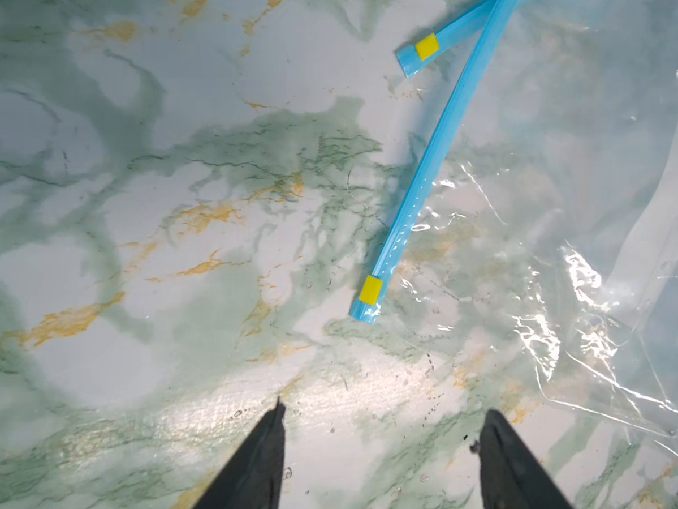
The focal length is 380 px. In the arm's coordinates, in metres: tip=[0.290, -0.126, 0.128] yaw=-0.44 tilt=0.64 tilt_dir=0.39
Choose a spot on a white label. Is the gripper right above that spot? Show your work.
White label: at (643, 251)
Going straight down, the gripper lands at: (276, 316)
Gap right in the image ≈ 0.305 m
Gap up in the image ≈ 0.019 m
Image right, in the arm's axes = (cos(yaw), sin(yaw)) = (cos(-0.44), sin(-0.44)) = (0.905, -0.426)
Image up, in the arm's axes = (-sin(yaw), cos(yaw)) = (0.426, 0.905)
Move = gap right · image right + gap up · image up = 0.305 · (0.905, -0.426) + 0.019 · (0.426, 0.905) = (0.284, -0.113) m
New position = tip + move = (0.290, -0.126) + (0.284, -0.113) = (0.574, -0.239) m
Distance to move = √(0.284² + (-0.113)²) = 0.306 m
Lined up (within 0.02 m)? 0.306 ≥ 0.02, so no
